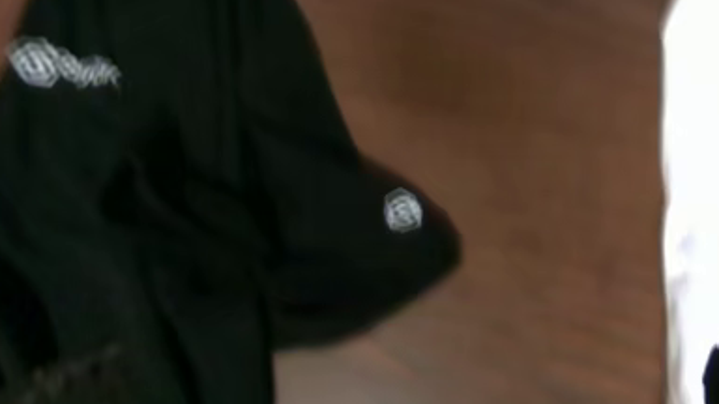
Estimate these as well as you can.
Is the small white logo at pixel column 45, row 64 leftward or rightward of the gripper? Left.
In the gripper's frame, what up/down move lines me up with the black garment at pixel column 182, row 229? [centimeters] Down 9.1 centimeters.
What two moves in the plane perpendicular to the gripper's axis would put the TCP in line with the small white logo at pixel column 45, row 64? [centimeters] Left 21.0 centimeters / down 3.2 centimeters.
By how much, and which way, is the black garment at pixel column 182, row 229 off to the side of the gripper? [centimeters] Left 11.5 centimeters.
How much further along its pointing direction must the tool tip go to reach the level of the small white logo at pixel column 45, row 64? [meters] 0.253 meters.
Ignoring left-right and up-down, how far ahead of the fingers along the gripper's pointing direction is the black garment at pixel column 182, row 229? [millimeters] 176 millimeters.
